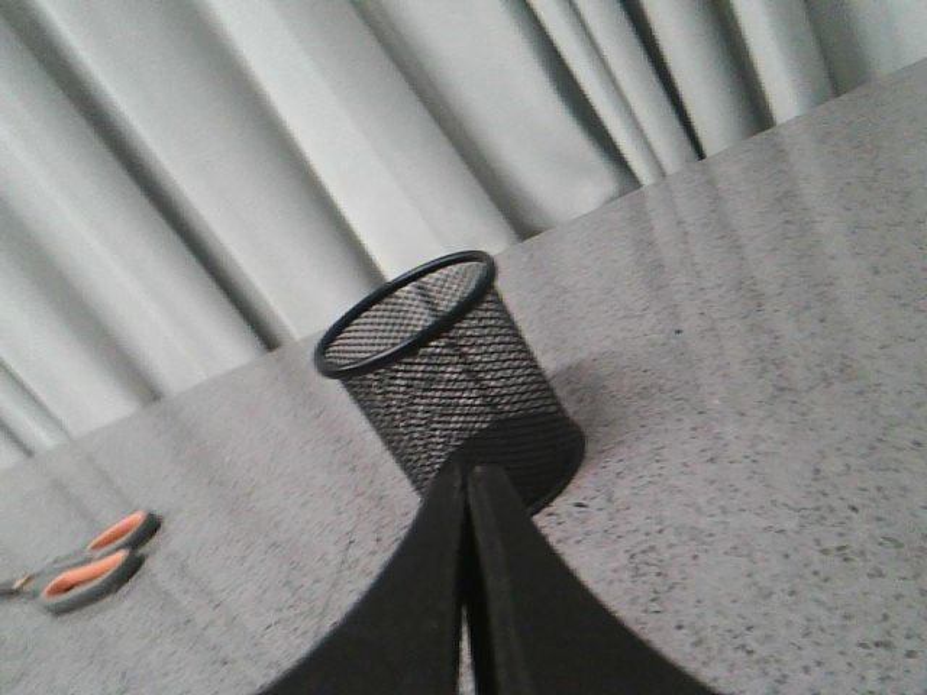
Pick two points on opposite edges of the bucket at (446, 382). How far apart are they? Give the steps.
True size: about 7.3 cm
Edge pixels: (381, 438), (536, 359)
Size in the image = sqrt((536 - 381)^2 + (438 - 359)^2) = 174 px
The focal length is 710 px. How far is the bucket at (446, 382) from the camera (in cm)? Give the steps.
Distance from the camera = focal length * true size / size in the image = 710 * 7.3 / 174 = 29.8 cm
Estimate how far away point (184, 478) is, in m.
0.531
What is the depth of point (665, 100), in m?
0.574
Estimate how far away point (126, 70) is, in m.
0.603
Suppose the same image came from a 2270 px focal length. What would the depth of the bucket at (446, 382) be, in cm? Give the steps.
Distance from the camera = focal length * true size / size in the image = 2270 * 7.3 / 174 = 95.2 cm
